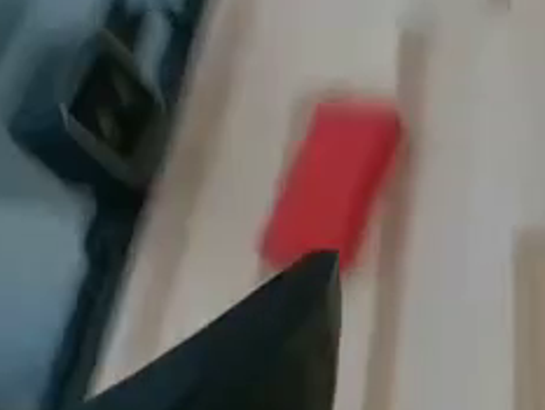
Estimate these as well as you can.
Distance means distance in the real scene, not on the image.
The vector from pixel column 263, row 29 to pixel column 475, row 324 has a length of 0.175 m.
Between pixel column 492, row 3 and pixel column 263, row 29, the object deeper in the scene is pixel column 263, row 29.
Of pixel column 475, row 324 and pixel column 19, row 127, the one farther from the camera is pixel column 19, row 127.
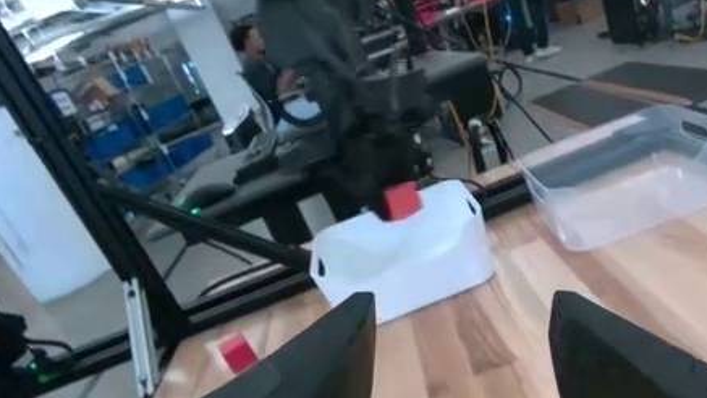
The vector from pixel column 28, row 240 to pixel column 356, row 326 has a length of 4.543 m.
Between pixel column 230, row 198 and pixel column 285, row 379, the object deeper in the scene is pixel column 230, row 198.
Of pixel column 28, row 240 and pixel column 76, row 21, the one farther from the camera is pixel column 76, row 21.
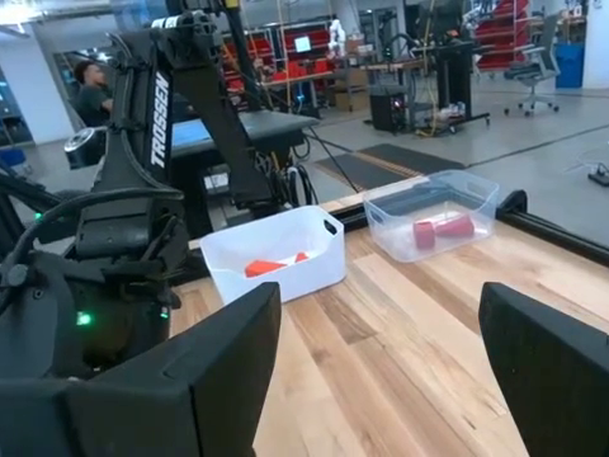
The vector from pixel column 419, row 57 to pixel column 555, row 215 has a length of 2.806 m.
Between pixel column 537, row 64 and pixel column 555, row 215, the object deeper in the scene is pixel column 537, row 64.
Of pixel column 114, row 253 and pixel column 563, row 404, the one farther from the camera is pixel column 114, row 253.
